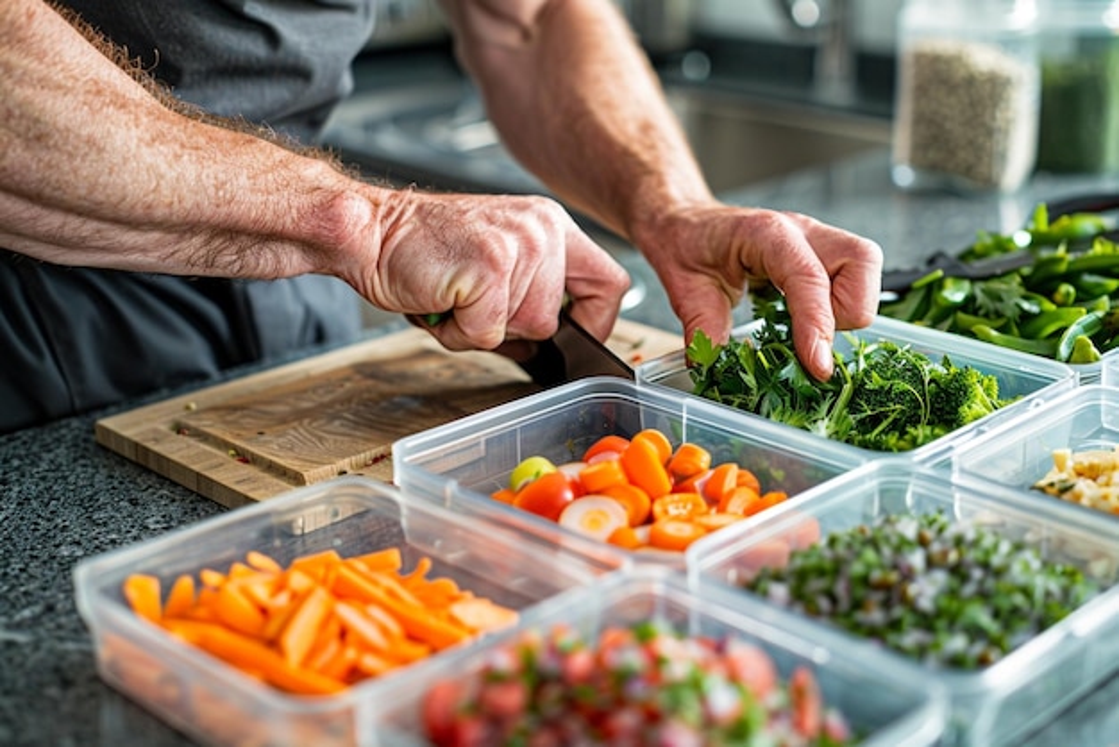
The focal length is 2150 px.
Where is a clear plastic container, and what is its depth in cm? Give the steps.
Position in the image: (583, 424)
Edge pixels: (394, 453), (862, 456)
Span in pixels = √((862 - 394)² + (456 - 453)²) = 468 px
Actual span ≈ 19.5 cm
Depth = focal length × actual span / span in pixels = 2150 × 19.5 / 468 = 89.6 cm
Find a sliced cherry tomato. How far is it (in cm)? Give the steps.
Position in the image: (594, 517)
Edge pixels: (560, 515), (628, 517)
Span in pixels = √((628 - 560)² + (517 - 515)²) = 68 px
Actual span ≈ 2.6 cm
Depth = focal length × actual span / span in pixels = 2150 × 2.6 / 68 = 82.2 cm
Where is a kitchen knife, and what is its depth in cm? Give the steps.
Position in the image: (572, 356)
Edge pixels: (517, 361), (631, 369)
Span in pixels = √((631 - 517)² + (369 - 361)²) = 114 px
Actual span ≈ 5.3 cm
Depth = focal length × actual span / span in pixels = 2150 × 5.3 / 114 = 100.0 cm
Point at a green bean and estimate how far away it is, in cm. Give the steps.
Position in the image: (1016, 342)
Edge pixels: (971, 331), (1055, 351)
Span in pixels = √((1055 - 971)² + (351 - 331)²) = 86 px
Actual span ≈ 4.0 cm
Depth = focal length × actual span / span in pixels = 2150 × 4.0 / 86 = 100.0 cm
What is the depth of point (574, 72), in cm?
121.1
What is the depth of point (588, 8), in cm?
124.4
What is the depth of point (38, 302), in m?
1.066
